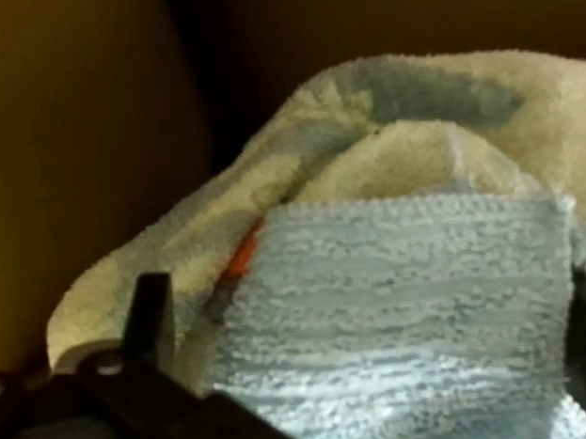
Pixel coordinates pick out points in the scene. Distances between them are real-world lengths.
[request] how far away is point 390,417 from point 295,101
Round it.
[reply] 10 centimeters
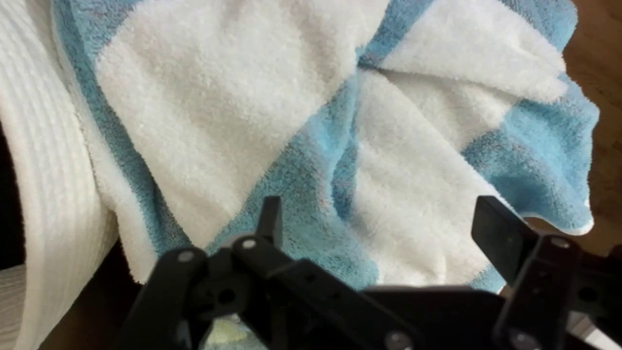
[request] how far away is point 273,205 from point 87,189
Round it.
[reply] 13 centimeters
